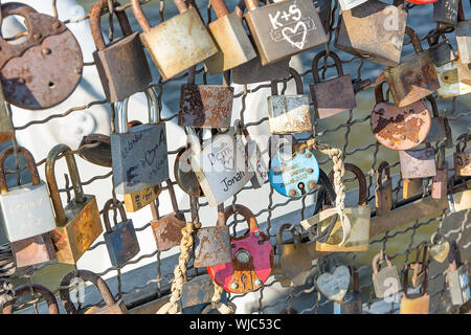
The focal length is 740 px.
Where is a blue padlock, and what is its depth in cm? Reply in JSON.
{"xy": [119, 236], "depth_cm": 58.6}
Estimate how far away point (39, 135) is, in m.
0.734
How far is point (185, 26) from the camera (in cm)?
51.6
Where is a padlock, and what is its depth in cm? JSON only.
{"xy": [74, 211], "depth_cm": 55.4}
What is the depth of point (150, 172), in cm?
55.0
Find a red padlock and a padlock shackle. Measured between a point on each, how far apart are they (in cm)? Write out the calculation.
Red padlock: at (245, 258), depth ≈ 62.1 cm
Padlock shackle: at (54, 182), depth ≈ 54.2 cm
Gap across the image ≈ 15.4 cm
Depth gap = 62.1 - 54.2 = 7.9 cm
Distance = √(gap across the image² + depth gap²) = √(15.4² + 7.9²) = 17.3 cm
